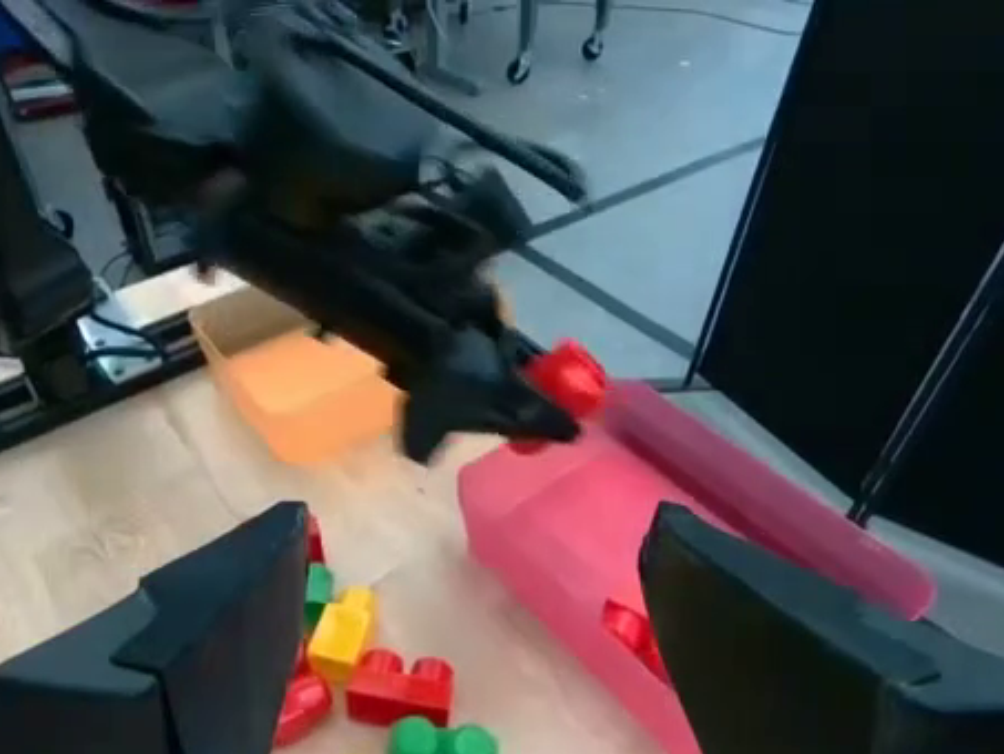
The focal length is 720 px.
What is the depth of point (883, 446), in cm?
148.4
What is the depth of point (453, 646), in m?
0.48
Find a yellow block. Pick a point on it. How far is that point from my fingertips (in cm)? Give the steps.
Where the fingertips would meet: at (483, 526), depth ~ 10.9 cm
Yellow block: at (337, 644), depth ~ 44.8 cm
Forward = object depth - fingertip depth = 44.8 - 10.9 = 33.9 cm
Right of the fingertips ~ -5.8 cm
Down from the fingertips ~ 13.2 cm
Distance = sqrt(forward**2 + right**2 + down**2) = sqrt(33.9**2 + (-5.8)**2 + 13.2**2) = 36.8 cm
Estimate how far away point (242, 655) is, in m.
0.07
